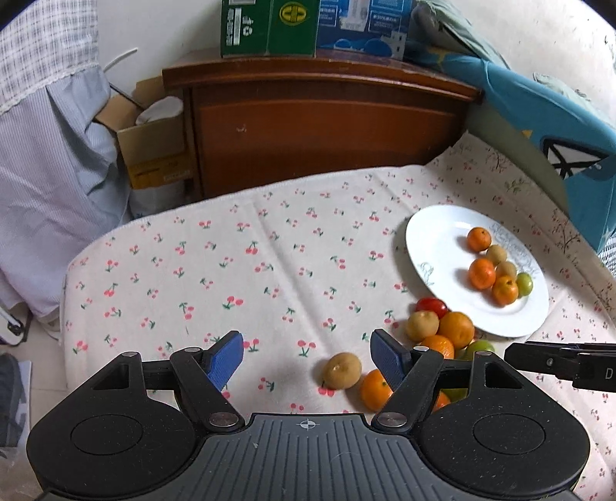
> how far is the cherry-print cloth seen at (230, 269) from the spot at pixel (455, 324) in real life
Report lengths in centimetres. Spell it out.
twenty-one centimetres
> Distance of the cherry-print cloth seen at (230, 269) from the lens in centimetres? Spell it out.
twenty-seven centimetres
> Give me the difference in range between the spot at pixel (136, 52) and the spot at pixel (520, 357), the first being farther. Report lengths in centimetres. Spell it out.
thirty-two centimetres
